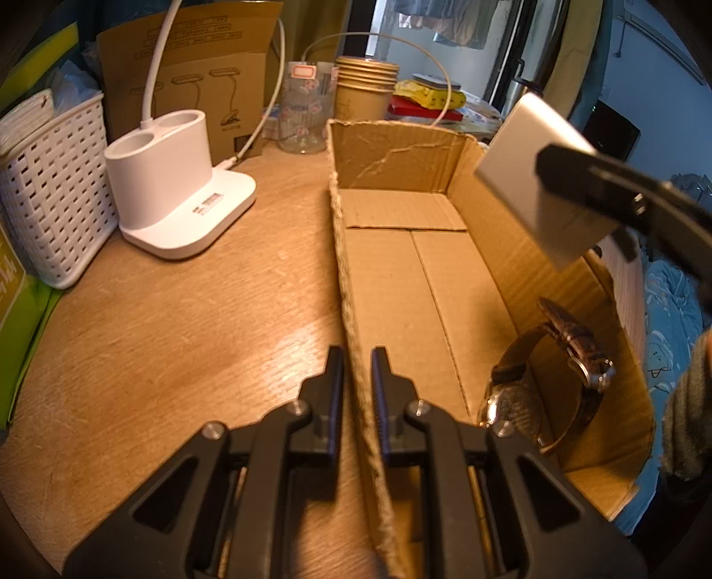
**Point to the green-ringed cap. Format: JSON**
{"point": null}

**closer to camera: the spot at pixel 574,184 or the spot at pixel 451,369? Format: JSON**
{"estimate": "spot at pixel 574,184"}

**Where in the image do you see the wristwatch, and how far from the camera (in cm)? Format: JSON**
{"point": [548, 392], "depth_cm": 12.2}

